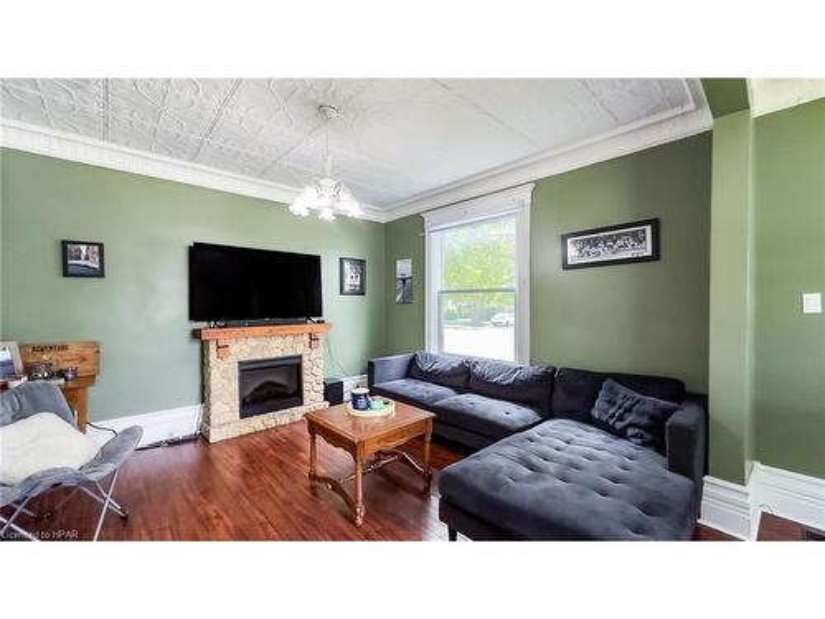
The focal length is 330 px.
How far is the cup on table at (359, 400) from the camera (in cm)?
227.7
